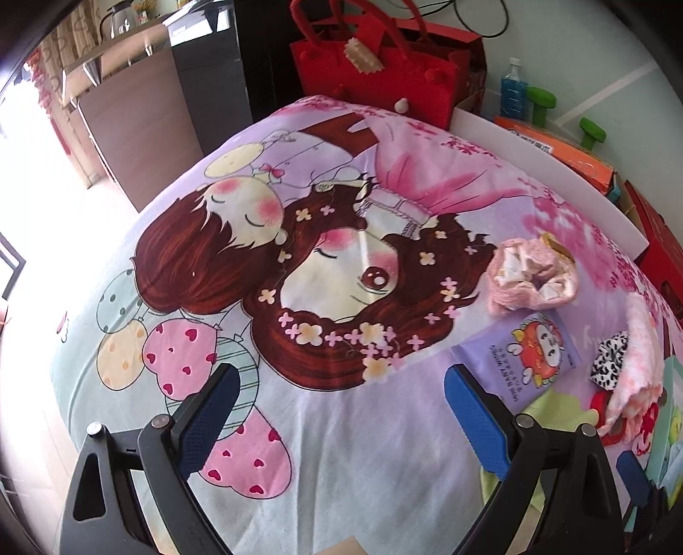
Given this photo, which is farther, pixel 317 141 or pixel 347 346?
pixel 317 141

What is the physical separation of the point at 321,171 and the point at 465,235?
14.7 cm

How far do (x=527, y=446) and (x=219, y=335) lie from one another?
179 mm

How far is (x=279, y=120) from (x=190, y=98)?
472 mm

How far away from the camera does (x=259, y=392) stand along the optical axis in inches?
5.89

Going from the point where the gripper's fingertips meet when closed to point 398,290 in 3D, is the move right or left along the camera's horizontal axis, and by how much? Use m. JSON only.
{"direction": "right", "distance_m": 0.041}

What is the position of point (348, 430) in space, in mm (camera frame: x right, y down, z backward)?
(5, 79, -138)

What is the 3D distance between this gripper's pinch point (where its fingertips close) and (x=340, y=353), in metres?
0.03

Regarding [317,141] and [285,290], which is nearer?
[285,290]

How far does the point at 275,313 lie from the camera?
6.94 inches

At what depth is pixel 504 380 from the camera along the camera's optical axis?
0.13 metres

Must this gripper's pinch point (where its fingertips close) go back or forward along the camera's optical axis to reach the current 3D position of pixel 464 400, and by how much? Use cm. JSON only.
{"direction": "back", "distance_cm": 4.0}

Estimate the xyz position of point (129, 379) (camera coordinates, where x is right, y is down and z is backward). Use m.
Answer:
(-0.158, 0.065, -0.143)

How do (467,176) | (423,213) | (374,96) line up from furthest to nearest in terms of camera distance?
(374,96) → (467,176) → (423,213)

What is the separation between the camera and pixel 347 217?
0.21 m

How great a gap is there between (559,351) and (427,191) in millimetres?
188

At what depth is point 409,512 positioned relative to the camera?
0.361ft

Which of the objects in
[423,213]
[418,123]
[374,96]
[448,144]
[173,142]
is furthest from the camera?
[173,142]

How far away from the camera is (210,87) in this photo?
400 millimetres

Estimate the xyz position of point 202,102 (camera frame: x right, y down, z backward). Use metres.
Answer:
(-0.343, -0.476, -0.455)

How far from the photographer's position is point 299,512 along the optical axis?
0.11 meters

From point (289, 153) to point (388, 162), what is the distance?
0.347ft

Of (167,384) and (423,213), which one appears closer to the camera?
(167,384)

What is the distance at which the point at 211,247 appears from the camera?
0.626 ft

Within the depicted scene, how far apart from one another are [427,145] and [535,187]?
16.0 cm

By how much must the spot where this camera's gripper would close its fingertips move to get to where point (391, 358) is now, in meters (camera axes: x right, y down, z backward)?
(0.032, 0.006, -0.028)

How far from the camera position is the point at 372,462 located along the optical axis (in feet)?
0.42
